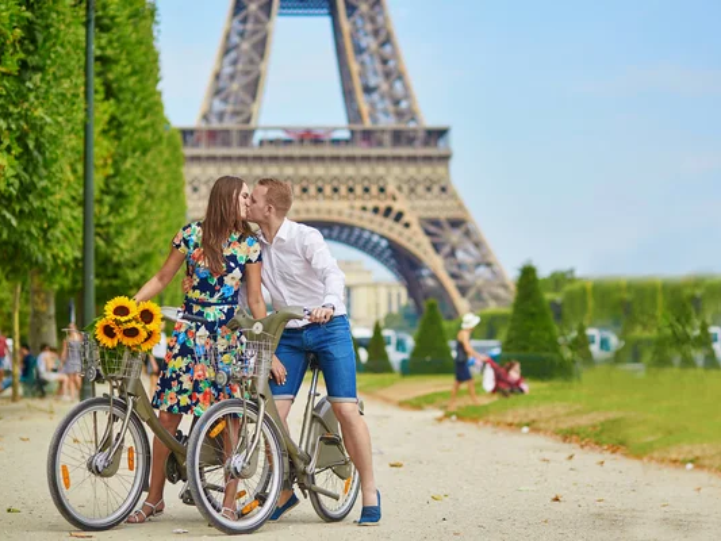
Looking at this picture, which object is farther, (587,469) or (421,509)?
(587,469)

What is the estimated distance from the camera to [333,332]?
7.23m

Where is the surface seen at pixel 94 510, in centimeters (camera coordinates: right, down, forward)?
(-134, 121, 717)

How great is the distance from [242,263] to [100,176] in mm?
18198

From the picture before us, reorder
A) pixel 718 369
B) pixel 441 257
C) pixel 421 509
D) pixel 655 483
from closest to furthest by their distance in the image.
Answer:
1. pixel 421 509
2. pixel 655 483
3. pixel 718 369
4. pixel 441 257

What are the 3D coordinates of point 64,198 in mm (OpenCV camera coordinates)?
(-4064, -993, 19580)

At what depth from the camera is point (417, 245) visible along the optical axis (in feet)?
192

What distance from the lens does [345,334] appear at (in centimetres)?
722

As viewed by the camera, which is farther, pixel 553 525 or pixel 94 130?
pixel 94 130

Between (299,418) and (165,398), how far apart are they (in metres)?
12.0

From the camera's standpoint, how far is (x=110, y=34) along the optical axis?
25975mm

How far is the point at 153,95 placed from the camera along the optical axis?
3097 centimetres

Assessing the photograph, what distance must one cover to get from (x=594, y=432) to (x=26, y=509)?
8923 mm

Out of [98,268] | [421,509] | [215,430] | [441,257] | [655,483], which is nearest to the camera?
[215,430]

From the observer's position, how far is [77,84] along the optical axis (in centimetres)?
2160

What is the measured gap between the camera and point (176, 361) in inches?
286

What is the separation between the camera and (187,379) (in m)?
7.26

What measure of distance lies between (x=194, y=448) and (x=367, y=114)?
56.7m

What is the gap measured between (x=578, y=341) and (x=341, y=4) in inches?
1534

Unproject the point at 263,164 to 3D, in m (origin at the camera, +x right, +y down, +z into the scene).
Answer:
(-4.23, -4.61, 61.88)

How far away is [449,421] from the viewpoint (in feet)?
65.6

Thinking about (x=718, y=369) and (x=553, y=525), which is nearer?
(x=553, y=525)

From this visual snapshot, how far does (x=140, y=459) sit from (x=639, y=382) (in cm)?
1010
